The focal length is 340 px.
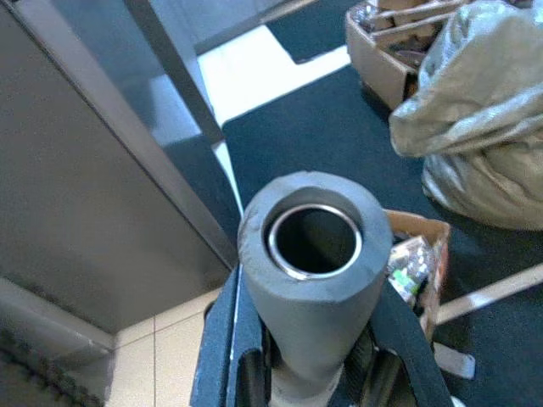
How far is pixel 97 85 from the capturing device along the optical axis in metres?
0.607

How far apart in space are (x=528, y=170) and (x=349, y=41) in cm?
91.2

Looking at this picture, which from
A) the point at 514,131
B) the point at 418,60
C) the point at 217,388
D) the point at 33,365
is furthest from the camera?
the point at 418,60

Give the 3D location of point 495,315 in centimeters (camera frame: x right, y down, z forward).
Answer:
(52.3, 26.6, 80.3)

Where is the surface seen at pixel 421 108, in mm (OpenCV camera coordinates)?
(329, -207, 758)

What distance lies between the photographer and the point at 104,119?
0.651m

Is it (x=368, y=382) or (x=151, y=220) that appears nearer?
(x=368, y=382)

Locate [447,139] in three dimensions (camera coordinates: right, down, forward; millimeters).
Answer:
(372, -133, 729)

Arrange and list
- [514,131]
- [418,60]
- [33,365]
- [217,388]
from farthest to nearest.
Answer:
[418,60], [33,365], [514,131], [217,388]

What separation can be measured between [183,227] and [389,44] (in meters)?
0.873

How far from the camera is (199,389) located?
6.3 cm

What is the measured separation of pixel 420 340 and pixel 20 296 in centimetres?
109.4

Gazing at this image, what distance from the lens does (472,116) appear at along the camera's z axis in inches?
28.13

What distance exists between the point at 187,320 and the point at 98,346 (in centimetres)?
29.0

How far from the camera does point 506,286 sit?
0.833 metres

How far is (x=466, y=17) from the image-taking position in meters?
0.779

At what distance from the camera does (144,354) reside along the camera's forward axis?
105.1 cm

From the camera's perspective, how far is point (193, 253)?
3.137 feet

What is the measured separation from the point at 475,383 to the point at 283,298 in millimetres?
889

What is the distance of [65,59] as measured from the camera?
56.7 cm

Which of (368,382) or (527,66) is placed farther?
(527,66)

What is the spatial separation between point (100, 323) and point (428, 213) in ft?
3.529

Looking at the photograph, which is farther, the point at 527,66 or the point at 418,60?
the point at 418,60
